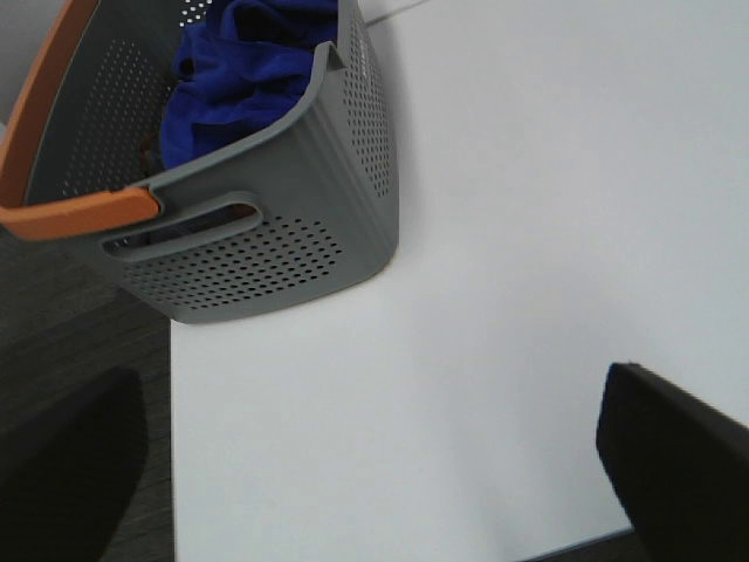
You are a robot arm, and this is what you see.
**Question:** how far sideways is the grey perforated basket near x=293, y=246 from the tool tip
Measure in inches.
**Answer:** left 2.1

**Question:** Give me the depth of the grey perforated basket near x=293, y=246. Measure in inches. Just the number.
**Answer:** 16.9

